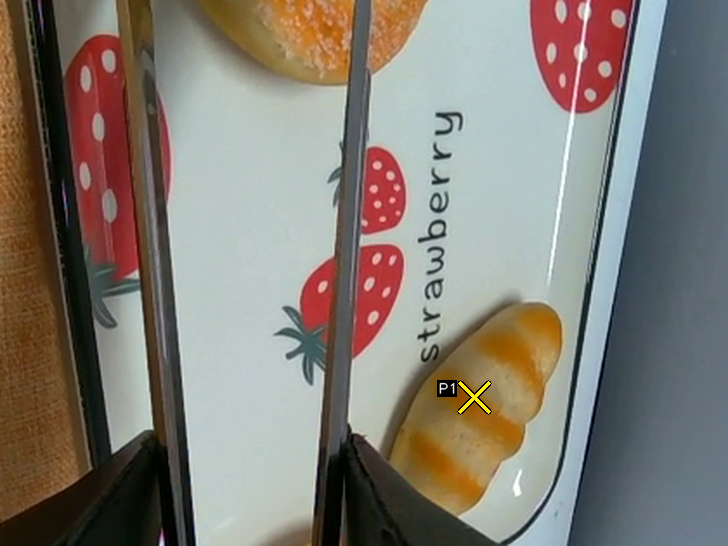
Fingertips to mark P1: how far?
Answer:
0.167 m
